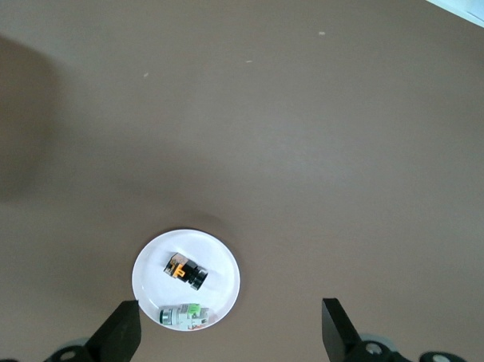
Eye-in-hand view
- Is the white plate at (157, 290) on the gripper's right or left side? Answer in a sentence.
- To reach the white plate, the hand has to go left.
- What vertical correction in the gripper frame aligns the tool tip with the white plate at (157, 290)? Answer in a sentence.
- In gripper coordinates, the vertical correction needed to align with the white plate at (157, 290) is 15.8 centimeters down.
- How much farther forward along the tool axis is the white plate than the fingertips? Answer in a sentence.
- In the pointing direction, the distance still to close between the jaws and the white plate is 36.8 centimeters.
